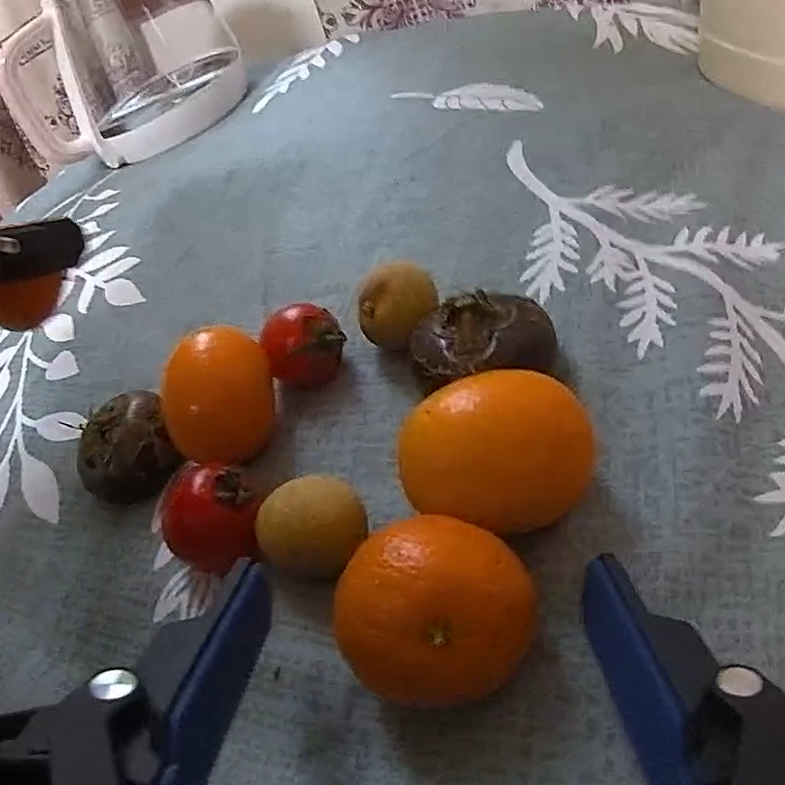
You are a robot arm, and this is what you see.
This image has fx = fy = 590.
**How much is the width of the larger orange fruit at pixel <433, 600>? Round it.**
About 4 centimeters, judging by the image.

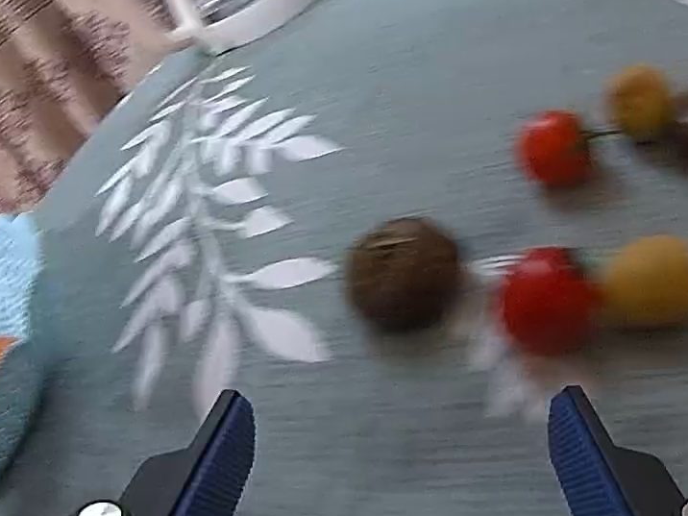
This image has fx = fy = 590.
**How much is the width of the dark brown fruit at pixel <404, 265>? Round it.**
About 4 centimeters, judging by the image.

